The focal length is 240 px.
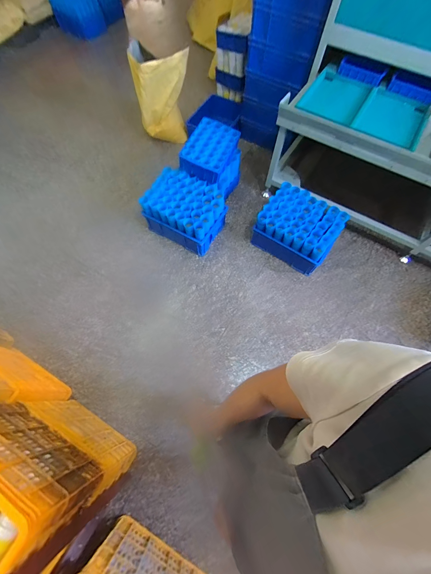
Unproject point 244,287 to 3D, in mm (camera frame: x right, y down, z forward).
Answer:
(183, 1, 1505)

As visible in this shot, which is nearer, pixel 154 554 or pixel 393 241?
pixel 154 554

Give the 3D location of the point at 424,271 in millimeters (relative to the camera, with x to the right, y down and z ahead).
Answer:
(1396, -103, 1605)

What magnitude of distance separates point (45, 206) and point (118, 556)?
213.0 cm

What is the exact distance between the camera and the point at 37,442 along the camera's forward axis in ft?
2.479

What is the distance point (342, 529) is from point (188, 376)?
1197 millimetres

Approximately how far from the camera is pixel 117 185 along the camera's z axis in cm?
188.8

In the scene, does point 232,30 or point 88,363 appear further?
point 232,30

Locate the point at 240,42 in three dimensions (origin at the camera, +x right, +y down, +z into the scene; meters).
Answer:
(0.200, -1.939, 1.902)

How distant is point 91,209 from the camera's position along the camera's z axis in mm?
1860

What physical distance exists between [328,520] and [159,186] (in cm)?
164.7

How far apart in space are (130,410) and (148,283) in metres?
0.709

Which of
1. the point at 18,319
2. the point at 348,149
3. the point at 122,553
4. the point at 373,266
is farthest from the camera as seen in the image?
the point at 373,266

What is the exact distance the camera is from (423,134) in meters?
1.162

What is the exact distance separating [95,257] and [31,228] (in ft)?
1.962

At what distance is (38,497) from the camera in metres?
0.555

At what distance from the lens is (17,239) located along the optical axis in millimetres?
1708

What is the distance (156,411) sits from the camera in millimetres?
1261

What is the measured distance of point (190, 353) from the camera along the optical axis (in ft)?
4.384

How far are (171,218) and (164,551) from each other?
5.258ft

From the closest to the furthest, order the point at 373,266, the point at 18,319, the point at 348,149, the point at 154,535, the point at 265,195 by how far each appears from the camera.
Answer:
1. the point at 154,535
2. the point at 348,149
3. the point at 18,319
4. the point at 373,266
5. the point at 265,195

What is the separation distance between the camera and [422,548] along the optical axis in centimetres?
14.3

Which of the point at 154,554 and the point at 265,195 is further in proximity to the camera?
the point at 265,195
